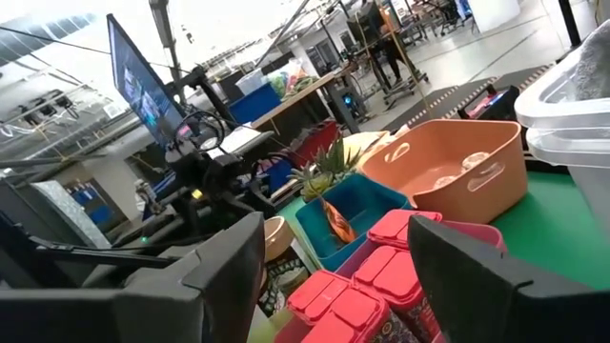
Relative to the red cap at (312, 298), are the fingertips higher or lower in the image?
higher

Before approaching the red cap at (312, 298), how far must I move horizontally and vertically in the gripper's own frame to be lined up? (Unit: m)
left 0.009 m and down 0.123 m

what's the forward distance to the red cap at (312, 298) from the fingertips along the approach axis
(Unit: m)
0.099 m

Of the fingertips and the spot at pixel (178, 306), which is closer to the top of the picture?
the fingertips

